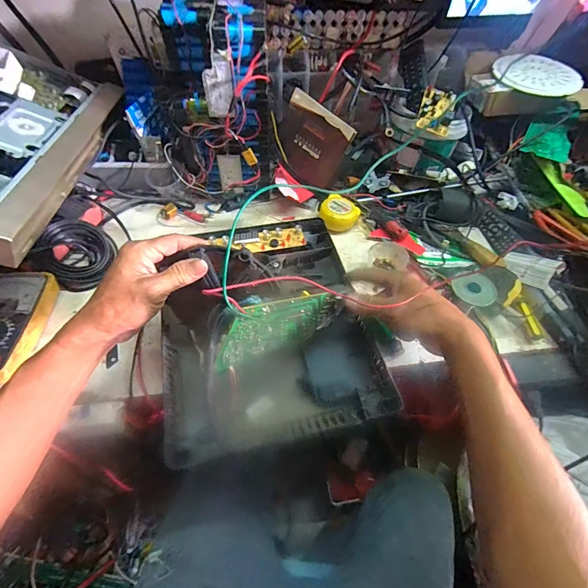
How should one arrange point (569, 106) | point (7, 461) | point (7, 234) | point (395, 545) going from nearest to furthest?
1. point (7, 461)
2. point (7, 234)
3. point (395, 545)
4. point (569, 106)

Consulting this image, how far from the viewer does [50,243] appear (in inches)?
20.41

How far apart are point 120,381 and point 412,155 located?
2.061 feet

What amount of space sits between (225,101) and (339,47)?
0.279m

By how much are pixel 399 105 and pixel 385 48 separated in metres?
0.102

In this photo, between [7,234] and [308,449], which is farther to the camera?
[308,449]

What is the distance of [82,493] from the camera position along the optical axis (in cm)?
69.1

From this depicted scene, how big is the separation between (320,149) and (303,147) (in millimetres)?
36

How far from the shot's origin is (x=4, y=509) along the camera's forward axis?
308 mm

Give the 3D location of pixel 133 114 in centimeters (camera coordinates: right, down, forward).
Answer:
(-25.8, -28.8, 54.4)

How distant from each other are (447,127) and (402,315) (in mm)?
399

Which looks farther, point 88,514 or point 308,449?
point 308,449

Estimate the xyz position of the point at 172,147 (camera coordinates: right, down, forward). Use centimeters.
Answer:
(-20.4, -24.7, 57.1)

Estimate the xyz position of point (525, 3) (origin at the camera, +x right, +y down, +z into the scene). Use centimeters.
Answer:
(41.7, -52.3, 60.9)

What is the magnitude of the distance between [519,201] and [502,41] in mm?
321

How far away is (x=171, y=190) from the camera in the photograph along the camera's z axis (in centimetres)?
65.5

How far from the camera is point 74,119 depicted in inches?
20.29

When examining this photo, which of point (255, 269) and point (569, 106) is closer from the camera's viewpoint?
point (255, 269)

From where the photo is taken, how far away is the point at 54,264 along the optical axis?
531 mm

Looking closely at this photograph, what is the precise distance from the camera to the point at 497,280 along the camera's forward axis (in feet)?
1.664

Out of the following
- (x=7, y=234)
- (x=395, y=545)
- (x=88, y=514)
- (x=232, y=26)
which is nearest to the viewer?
(x=7, y=234)

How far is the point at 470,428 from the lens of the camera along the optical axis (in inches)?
12.61

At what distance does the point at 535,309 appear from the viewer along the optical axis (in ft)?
1.708
